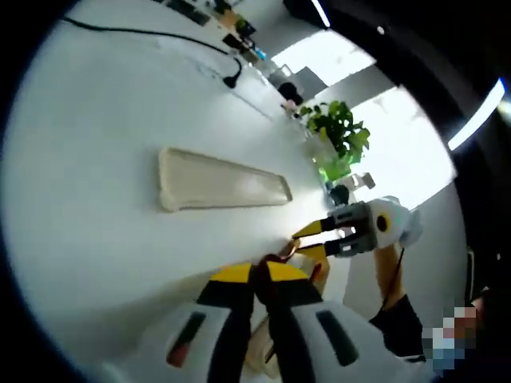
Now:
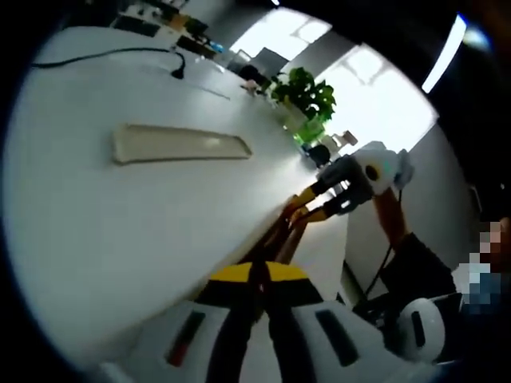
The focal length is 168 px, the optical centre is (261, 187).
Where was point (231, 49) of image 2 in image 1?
[273, 59]
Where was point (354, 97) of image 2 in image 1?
[381, 139]
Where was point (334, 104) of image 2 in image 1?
[366, 148]
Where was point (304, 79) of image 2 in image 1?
[344, 115]
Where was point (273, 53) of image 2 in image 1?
[313, 75]
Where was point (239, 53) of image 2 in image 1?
[283, 68]
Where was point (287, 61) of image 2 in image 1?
[325, 87]
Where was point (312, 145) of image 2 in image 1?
[335, 184]
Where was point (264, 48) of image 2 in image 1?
[306, 67]
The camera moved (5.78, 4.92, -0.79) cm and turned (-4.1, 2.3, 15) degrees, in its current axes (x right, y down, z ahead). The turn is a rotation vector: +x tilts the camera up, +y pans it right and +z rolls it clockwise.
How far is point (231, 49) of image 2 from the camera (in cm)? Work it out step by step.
Same point in image 1: (273, 59)
Lens distortion: too large to triangulate
Depth ~ 269.9 cm
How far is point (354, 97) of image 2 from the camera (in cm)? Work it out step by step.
Same point in image 1: (381, 139)
Lens distortion: too large to triangulate
Depth ~ 185.8 cm
